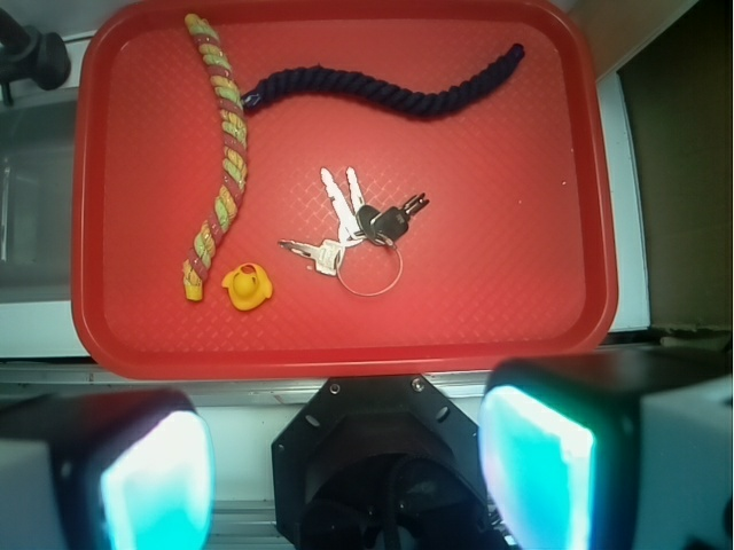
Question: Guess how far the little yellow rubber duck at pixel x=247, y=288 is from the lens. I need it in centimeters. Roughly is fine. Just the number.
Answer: 28

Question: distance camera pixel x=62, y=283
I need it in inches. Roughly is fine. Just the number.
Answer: 11

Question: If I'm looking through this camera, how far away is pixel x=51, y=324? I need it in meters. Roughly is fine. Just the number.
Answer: 0.29

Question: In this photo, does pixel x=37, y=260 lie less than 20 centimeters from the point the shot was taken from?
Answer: Nope

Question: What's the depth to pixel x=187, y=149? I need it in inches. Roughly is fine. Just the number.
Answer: 12

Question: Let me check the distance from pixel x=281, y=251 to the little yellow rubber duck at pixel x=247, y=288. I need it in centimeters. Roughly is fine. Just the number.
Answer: 4

